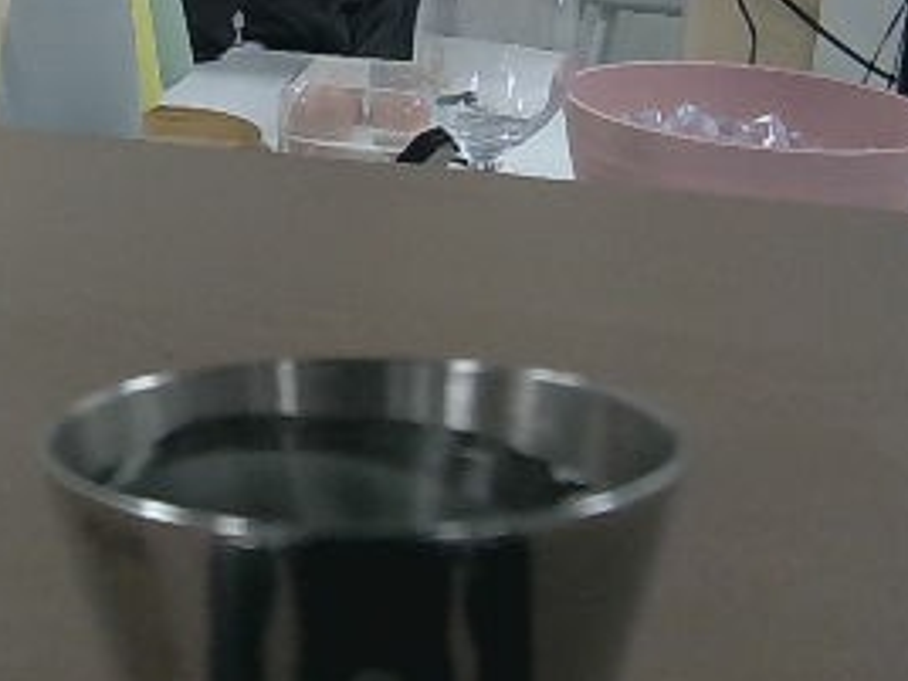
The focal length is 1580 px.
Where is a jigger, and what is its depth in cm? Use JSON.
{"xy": [367, 574], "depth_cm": 10.3}
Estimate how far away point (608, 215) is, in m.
0.617
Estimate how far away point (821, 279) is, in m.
0.552
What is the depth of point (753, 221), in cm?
61.4
